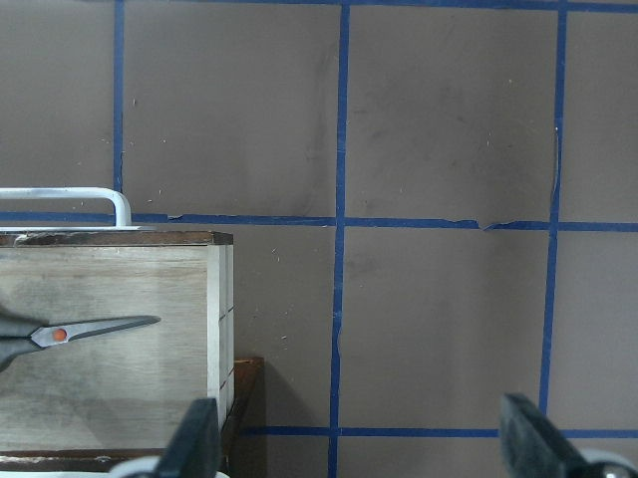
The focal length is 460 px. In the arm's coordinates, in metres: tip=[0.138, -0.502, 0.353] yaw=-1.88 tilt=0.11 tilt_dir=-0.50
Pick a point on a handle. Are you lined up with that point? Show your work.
Handle: at (7, 193)
Going straight down, the gripper lands at: (328, 292)
Gap right in the picture ≈ -0.252 m
Gap up in the picture ≈ 0.099 m
Picture right, in the arm's axes = (cos(yaw), sin(yaw)) = (cos(-1.88), sin(-1.88)) = (-0.304, -0.953)
Picture up, in the arm's axes = (-sin(yaw), cos(yaw)) = (0.953, -0.304)
Move = gap right * picture right + gap up * picture up = -0.252 * (-0.304, -0.953) + 0.099 * (0.953, -0.304) = (0.171, 0.210) m
Goal = tip + move = (0.138, -0.502) + (0.171, 0.210) = (0.309, -0.292) m
Length of the move = sqrt(0.171^2 + 0.210^2) = 0.271 m
Lined up (within 0.02 m)? 0.271 >= 0.02, so no
